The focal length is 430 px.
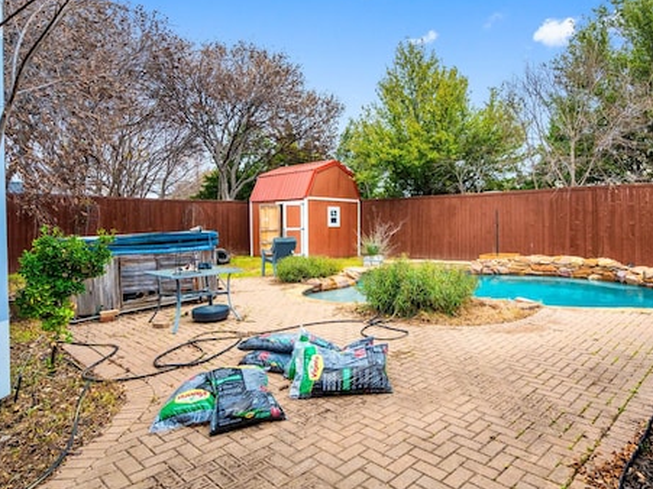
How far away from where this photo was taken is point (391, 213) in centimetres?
1313

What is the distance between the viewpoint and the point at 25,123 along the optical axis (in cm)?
579

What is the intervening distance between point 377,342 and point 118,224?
9.12m

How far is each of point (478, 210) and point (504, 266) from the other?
2.15m

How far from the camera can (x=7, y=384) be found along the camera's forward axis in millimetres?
2863

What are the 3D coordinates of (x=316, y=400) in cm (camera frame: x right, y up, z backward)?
(-5, -102, -294)

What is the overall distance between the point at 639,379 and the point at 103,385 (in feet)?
12.8

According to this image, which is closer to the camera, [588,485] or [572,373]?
[588,485]

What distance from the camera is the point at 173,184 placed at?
61.0 ft

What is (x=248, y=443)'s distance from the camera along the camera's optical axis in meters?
2.41

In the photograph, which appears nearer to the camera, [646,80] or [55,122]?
[55,122]

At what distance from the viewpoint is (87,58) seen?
778cm

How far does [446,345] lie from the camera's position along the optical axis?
162 inches

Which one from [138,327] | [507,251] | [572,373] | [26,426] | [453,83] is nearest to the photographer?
[26,426]

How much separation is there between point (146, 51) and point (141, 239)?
1056 centimetres

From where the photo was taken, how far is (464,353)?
3.82m

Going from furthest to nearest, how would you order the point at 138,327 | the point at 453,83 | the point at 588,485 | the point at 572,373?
the point at 453,83 → the point at 138,327 → the point at 572,373 → the point at 588,485

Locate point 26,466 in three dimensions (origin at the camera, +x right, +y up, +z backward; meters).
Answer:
(-1.43, -1.06, -2.28)

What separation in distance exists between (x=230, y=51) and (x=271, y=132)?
3373mm

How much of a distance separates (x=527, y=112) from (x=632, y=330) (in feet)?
33.4

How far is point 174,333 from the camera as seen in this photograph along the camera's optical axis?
15.8 ft

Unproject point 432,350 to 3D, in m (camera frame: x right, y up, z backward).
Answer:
(0.98, -0.97, -3.94)

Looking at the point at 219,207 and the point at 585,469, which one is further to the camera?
the point at 219,207
